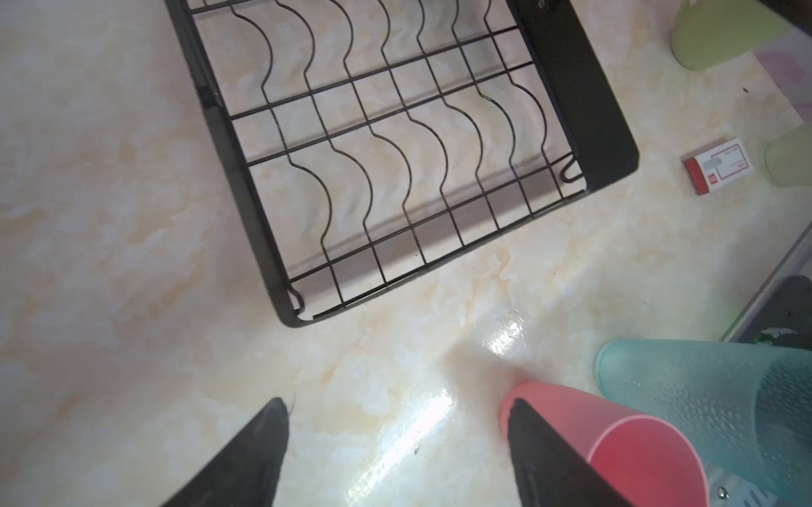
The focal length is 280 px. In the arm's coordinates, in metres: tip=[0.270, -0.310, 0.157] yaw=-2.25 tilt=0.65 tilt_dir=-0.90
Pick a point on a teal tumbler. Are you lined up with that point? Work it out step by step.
Teal tumbler: at (731, 393)
Where the gripper would land if lowered straight down: (369, 348)
Offset right in the picture ≈ 0.210 m
Offset up in the picture ≈ -0.017 m
Picture right, in the arm's axes = (cos(yaw), sin(yaw)) = (cos(-2.25), sin(-2.25)) = (-0.628, -0.778)
Picture up, in the arm's axes = (-sin(yaw), cos(yaw)) = (0.778, -0.628)
Move = offset right × picture right + offset up × picture up = 0.210 × (-0.628, -0.778) + (-0.017) × (0.778, -0.628) = (-0.145, -0.153) m
Target = tip + move = (0.270, -0.310) + (-0.145, -0.153) = (0.125, -0.463) m
Distance to move = √((-0.145)² + (-0.153)²) = 0.211 m
Lined up (within 0.02 m)? 0.211 ≥ 0.02, so no
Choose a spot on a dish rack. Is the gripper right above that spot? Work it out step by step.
Dish rack: at (393, 145)
Where the gripper would land if lowered straight down: (369, 348)
Offset right in the picture ≈ 0.017 m
Offset up in the picture ≈ 0.156 m
Picture right, in the arm's axes = (cos(yaw), sin(yaw)) = (cos(-2.25), sin(-2.25)) = (-0.628, -0.778)
Picture up, in the arm's axes = (-sin(yaw), cos(yaw)) = (0.778, -0.628)
Move = offset right × picture right + offset up × picture up = 0.017 × (-0.628, -0.778) + 0.156 × (0.778, -0.628) = (0.111, -0.111) m
Target = tip + move = (0.270, -0.310) + (0.111, -0.111) = (0.381, -0.421) m
Distance to move = √(0.111² + (-0.111)²) = 0.157 m
Lined up (within 0.02 m)? 0.157 ≥ 0.02, so no
